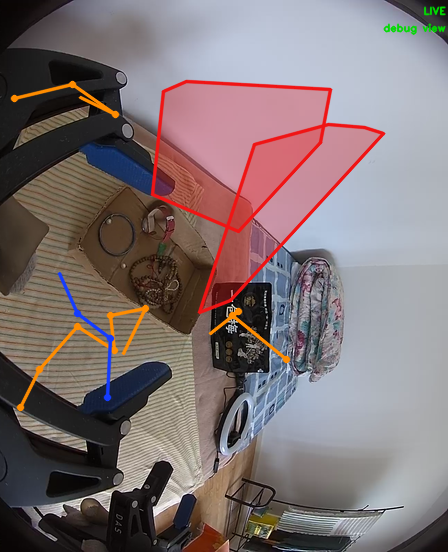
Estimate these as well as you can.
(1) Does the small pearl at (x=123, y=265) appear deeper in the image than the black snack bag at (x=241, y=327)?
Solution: No
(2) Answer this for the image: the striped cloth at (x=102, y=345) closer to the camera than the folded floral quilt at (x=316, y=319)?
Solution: Yes
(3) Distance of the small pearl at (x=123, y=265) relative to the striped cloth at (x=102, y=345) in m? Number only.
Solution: 0.136
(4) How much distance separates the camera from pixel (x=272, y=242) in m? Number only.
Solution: 1.004
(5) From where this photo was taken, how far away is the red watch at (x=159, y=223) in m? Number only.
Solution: 0.377
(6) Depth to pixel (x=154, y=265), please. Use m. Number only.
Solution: 0.378
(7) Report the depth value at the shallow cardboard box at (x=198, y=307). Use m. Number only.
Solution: 0.410
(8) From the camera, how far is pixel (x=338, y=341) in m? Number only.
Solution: 1.082
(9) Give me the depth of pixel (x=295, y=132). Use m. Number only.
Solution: 0.355
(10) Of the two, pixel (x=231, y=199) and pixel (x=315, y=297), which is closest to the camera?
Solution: pixel (x=231, y=199)
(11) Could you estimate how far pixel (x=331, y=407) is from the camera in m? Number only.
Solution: 1.366
